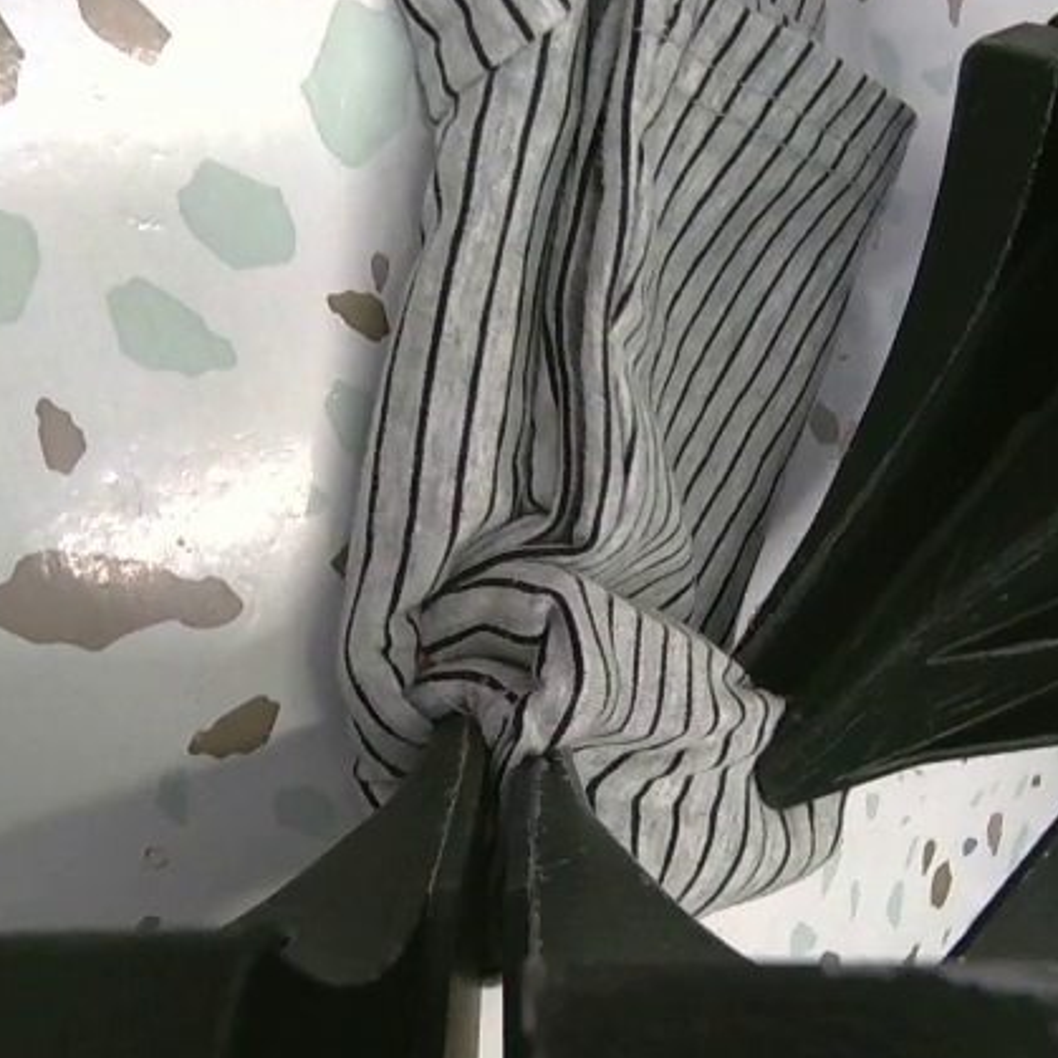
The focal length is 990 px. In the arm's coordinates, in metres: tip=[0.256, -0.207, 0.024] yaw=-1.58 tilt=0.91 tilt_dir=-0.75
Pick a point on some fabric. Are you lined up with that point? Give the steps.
Fabric: pixel (662, 175)
Spot straight below the gripper: (434, 711)
Gap right in the image ≈ 0.037 m
Gap up in the image ≈ 0.086 m
Image right, in the arm's axes = (cos(yaw), sin(yaw)) = (cos(-1.58), sin(-1.58)) = (-0.009, -1.000)
Image up, in the arm's axes = (-sin(yaw), cos(yaw)) = (1.000, -0.009)
Move = gap right × image right + gap up × image up = 0.037 × (-0.009, -1.000) + 0.086 × (1.000, -0.009) = (0.086, -0.038) m
New position = tip + move = (0.256, -0.207) + (0.086, -0.038) = (0.342, -0.245) m
Distance to move = √(0.086² + (-0.038)²) = 0.094 m
Lined up (within 0.02 m)? 0.094 ≥ 0.02, so no
